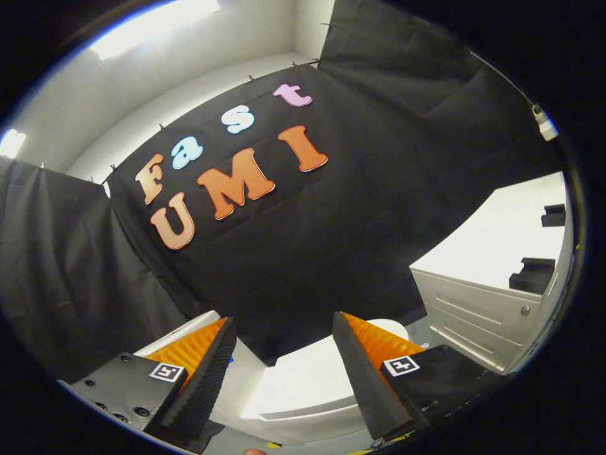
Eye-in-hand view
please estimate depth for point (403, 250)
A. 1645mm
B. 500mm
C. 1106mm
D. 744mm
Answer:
C
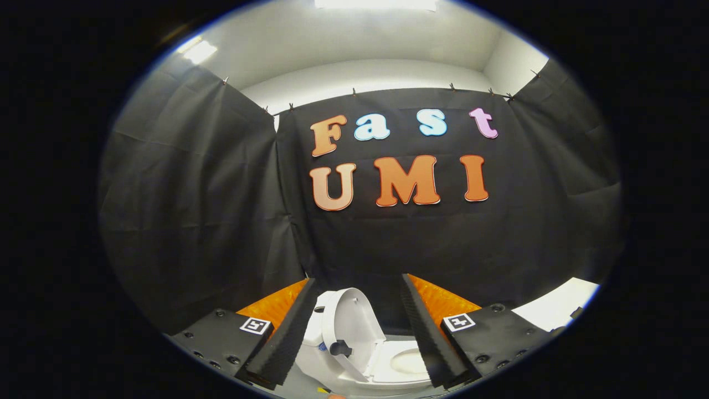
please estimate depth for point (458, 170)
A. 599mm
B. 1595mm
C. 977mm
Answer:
C
